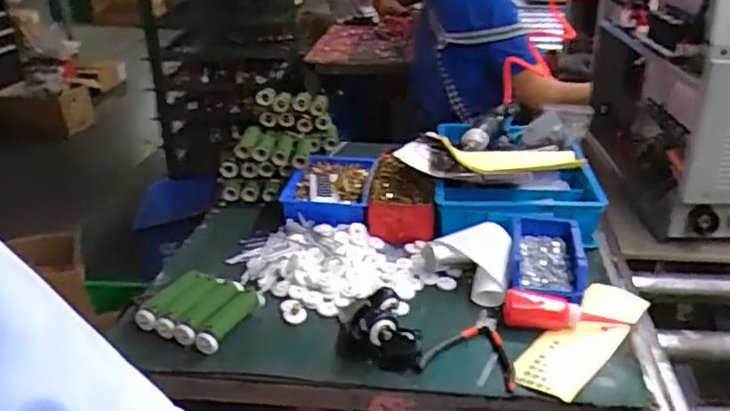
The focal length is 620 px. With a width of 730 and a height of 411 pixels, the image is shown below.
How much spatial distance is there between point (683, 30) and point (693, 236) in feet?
1.217

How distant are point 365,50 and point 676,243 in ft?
4.884

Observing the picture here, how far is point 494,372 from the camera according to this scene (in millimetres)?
756

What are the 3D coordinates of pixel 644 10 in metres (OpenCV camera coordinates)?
(0.571, -0.397, 1.215)

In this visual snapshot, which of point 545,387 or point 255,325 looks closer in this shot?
point 545,387

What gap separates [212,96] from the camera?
272.9 centimetres

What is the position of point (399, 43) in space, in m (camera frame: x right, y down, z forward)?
(0.126, -0.580, 2.214)

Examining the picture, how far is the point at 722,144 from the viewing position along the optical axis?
37.47 inches

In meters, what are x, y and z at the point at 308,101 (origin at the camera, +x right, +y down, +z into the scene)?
(-0.112, -0.210, 1.268)

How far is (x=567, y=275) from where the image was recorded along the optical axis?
88.2 cm

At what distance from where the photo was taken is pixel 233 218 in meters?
1.179

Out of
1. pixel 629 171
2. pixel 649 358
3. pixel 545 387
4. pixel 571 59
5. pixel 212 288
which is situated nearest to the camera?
pixel 545 387

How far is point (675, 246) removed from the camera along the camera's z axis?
1.040 metres

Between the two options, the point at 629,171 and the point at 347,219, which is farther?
the point at 629,171

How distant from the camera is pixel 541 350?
79.2 cm

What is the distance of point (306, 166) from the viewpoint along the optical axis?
1.185m

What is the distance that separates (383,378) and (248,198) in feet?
1.758

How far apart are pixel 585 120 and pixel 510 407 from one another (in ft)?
2.362

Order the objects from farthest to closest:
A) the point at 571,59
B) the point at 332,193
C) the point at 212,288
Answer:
the point at 571,59 → the point at 332,193 → the point at 212,288

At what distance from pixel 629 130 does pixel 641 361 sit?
0.743 meters

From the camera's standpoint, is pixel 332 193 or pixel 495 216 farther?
pixel 332 193

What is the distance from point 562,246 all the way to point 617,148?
531mm

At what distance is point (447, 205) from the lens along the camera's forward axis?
102.1 centimetres
